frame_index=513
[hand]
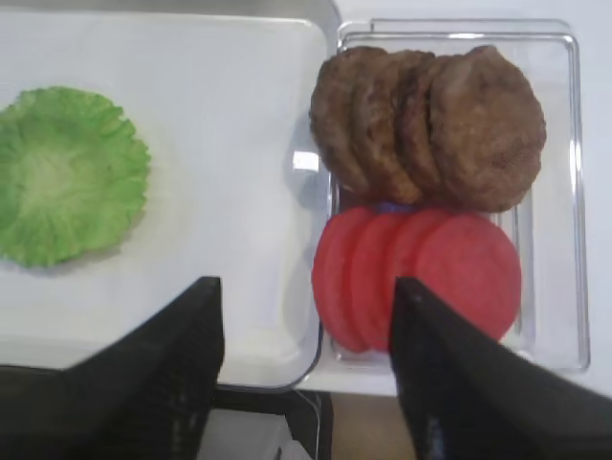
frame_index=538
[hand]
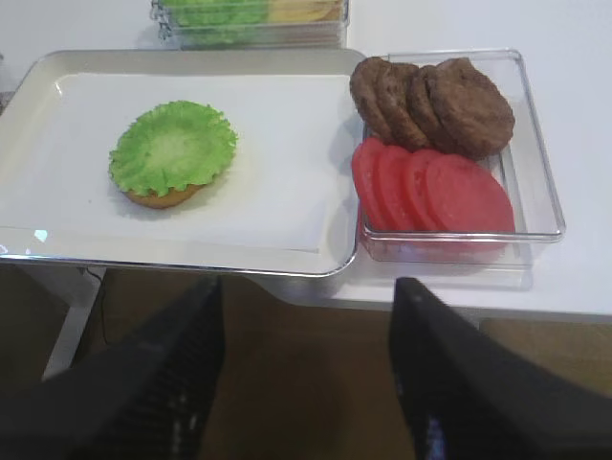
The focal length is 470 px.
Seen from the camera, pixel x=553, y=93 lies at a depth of 44.6cm.
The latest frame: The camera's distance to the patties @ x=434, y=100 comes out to 36.7cm.
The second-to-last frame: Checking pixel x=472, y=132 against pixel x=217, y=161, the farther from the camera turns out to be pixel x=217, y=161.
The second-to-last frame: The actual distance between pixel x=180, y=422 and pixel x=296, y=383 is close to 19.4cm.
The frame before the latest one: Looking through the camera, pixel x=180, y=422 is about 8.7cm away.
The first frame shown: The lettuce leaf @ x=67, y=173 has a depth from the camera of 29.5cm.
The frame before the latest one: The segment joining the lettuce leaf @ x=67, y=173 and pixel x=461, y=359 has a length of 28.5cm.
